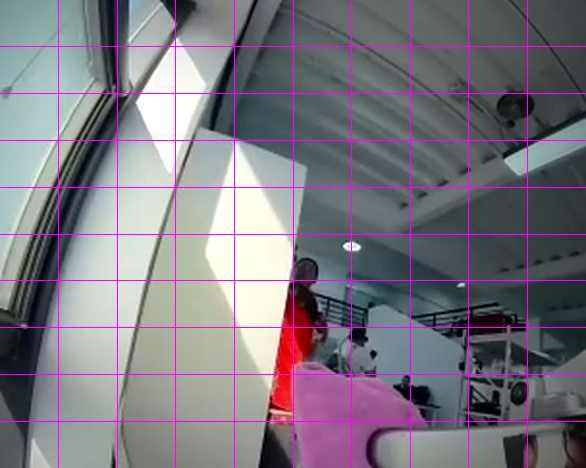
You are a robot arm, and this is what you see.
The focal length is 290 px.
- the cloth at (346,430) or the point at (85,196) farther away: The point at (85,196)
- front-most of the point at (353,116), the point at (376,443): The point at (376,443)
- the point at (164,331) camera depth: 706 mm
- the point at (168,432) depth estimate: 591 mm
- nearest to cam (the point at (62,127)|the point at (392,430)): The point at (392,430)
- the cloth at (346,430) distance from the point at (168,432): 700 mm
